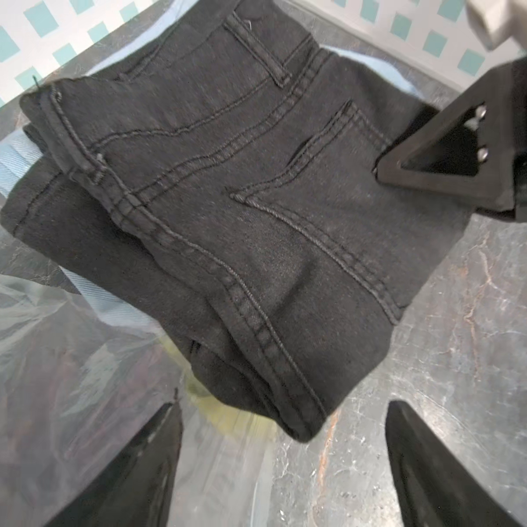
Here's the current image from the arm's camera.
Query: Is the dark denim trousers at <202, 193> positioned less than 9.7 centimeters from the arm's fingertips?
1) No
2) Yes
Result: 1)
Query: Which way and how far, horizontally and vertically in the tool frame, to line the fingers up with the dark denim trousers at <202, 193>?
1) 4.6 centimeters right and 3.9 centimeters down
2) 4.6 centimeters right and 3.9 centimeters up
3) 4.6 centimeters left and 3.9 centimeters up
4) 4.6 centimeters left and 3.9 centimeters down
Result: 3)
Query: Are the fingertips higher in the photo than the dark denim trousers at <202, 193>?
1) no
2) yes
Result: 1)
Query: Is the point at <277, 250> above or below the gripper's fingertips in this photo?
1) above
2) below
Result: 1)
